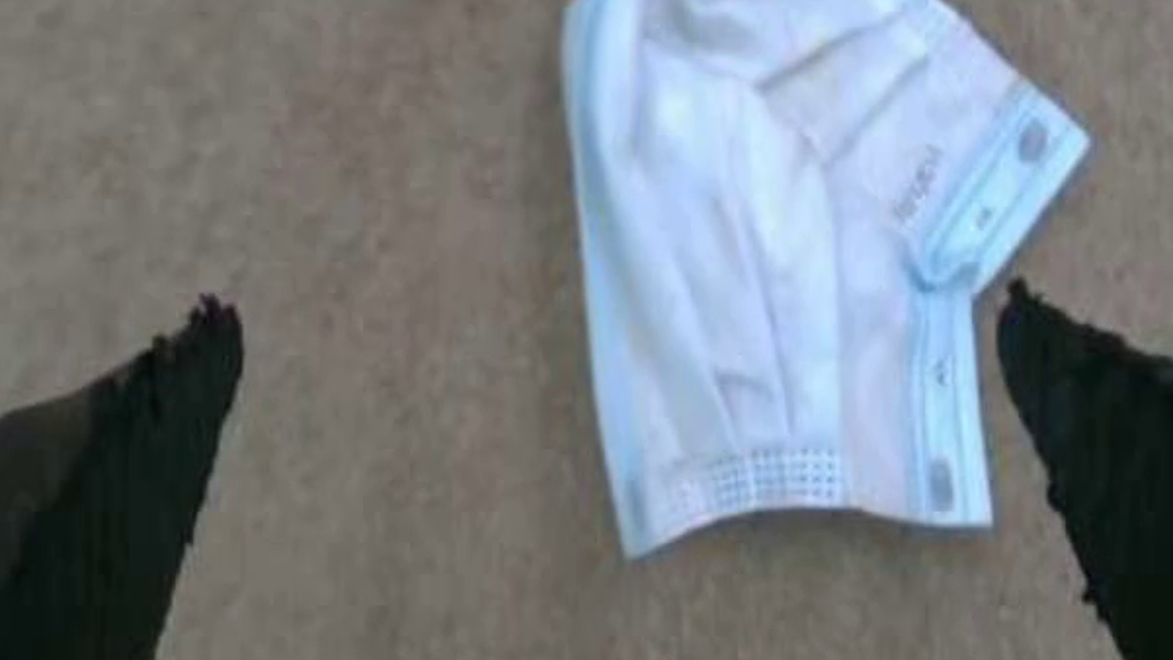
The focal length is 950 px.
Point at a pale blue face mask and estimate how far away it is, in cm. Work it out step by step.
Pixel: (814, 161)
Edge pixels: (577, 171), (1072, 121)
Apparent size = sqrt((1072 - 577)^2 + (171 - 121)^2) = 498 px
Physical size ≈ 11.3 cm
Depth = focal length * physical size / apparent size = 950 * 11.3 / 498 = 21.6 cm
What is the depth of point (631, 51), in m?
0.202
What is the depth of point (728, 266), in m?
0.196
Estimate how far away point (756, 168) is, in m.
0.202
